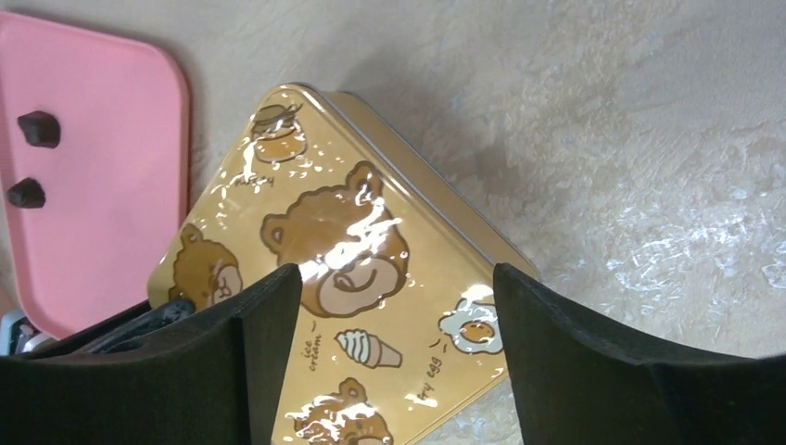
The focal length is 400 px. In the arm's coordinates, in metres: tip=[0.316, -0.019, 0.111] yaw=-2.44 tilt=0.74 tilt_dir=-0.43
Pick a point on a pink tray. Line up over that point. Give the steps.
Pink tray: pixel (88, 76)
Where the gripper would land: (430, 241)
Error right in the image ≈ -0.299 m
Error up in the image ≈ 0.093 m
Image right, in the arm's axes = (cos(yaw), sin(yaw)) = (cos(-2.44), sin(-2.44)) = (-0.764, -0.645)
Image up, in the arm's axes = (-sin(yaw), cos(yaw)) = (0.645, -0.764)
Move = error right × image right + error up × image up = -0.299 × (-0.764, -0.645) + 0.093 × (0.645, -0.764) = (0.288, 0.122) m
Target = tip + move = (0.316, -0.019) + (0.288, 0.122) = (0.604, 0.103) m
Distance to move = √(0.288² + 0.122²) = 0.313 m
Lined up before moving (within 0.02 m)? 0.313 ≥ 0.02, so no
